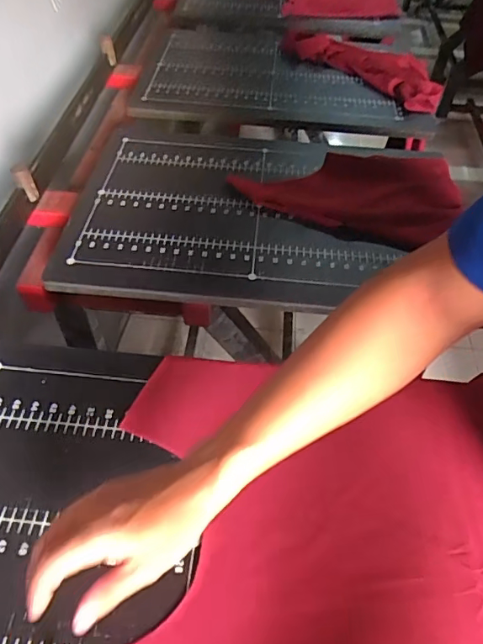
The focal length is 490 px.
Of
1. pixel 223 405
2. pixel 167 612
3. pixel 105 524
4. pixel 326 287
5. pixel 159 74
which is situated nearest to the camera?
pixel 105 524

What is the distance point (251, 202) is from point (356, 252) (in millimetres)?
188

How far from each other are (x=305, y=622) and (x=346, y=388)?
203mm

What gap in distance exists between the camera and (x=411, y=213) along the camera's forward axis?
76.4cm

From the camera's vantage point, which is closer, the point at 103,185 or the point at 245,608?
the point at 245,608

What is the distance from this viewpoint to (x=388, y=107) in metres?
1.000

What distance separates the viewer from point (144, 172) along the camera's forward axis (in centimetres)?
82.9

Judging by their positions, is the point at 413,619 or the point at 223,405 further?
the point at 223,405

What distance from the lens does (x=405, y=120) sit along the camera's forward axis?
979 mm

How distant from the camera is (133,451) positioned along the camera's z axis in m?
0.497

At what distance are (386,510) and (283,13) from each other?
55.52 inches

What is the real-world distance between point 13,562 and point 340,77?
109.8 centimetres

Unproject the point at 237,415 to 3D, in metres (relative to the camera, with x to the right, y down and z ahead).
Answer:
(-0.003, 0.078, 0.402)

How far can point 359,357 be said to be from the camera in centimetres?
37.4

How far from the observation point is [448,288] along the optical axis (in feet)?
1.143

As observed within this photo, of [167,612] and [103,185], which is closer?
[167,612]

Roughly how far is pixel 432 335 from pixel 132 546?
0.270 metres

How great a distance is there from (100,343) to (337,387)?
2.178ft

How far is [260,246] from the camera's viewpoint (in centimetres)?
70.7

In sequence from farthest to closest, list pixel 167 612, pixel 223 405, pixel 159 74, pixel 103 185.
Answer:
pixel 159 74 → pixel 103 185 → pixel 223 405 → pixel 167 612

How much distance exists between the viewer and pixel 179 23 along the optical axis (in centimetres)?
137.6

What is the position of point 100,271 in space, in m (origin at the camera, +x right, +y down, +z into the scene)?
(-0.192, -0.069, 0.661)

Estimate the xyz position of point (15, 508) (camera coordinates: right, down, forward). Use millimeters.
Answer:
(-212, 175, 455)
